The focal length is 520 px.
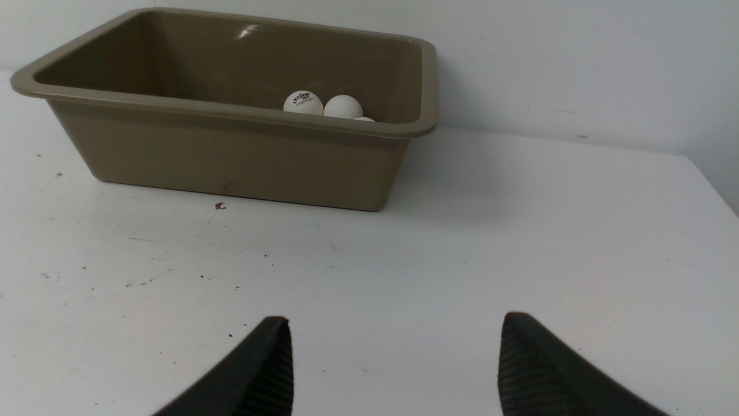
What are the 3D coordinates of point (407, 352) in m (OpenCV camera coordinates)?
(0.016, 0.081, 0.314)

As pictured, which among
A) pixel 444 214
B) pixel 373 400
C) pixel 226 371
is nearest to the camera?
pixel 226 371

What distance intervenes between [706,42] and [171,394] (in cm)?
55.9

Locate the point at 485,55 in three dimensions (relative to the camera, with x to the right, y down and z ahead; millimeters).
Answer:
(108, -168, 543)

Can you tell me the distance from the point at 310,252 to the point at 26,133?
0.314 meters

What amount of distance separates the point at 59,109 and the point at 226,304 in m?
0.185

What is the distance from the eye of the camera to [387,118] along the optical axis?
559 millimetres

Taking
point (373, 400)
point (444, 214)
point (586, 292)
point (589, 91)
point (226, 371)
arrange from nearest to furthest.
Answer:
point (226, 371) < point (373, 400) < point (586, 292) < point (444, 214) < point (589, 91)

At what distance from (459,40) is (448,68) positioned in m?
0.031

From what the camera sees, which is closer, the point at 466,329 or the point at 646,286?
the point at 466,329

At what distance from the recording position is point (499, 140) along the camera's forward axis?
57.4 centimetres

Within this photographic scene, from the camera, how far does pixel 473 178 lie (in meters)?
0.501

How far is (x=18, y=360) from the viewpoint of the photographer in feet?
0.931

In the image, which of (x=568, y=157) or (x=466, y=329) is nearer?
(x=466, y=329)

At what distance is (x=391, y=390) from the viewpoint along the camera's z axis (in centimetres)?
29.1

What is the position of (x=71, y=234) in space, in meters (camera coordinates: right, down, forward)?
(-0.220, 0.012, 0.375)

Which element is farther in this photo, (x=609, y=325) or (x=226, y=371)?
(x=609, y=325)

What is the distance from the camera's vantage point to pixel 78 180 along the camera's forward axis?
433 millimetres

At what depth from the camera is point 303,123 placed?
352 millimetres

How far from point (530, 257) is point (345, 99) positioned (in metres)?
0.235

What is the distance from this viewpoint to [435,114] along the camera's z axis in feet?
1.234

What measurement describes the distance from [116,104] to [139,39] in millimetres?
193

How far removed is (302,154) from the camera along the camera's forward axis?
38.1 cm
